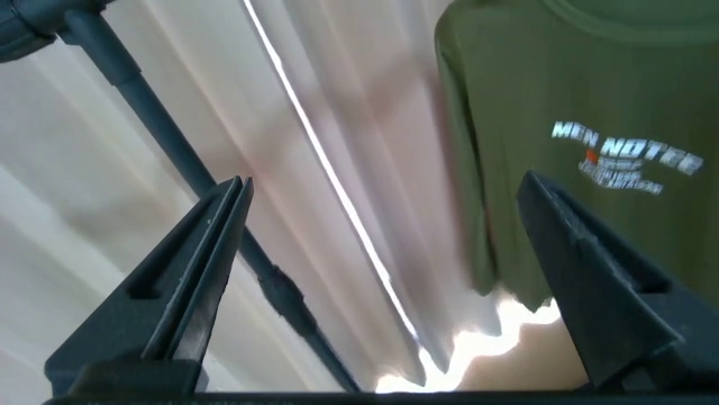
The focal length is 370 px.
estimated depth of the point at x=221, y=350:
32.3 inches.
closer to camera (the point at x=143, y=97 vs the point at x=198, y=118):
The point at x=143, y=97.
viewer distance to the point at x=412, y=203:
29.3 inches.
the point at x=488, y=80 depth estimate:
16.8 inches.
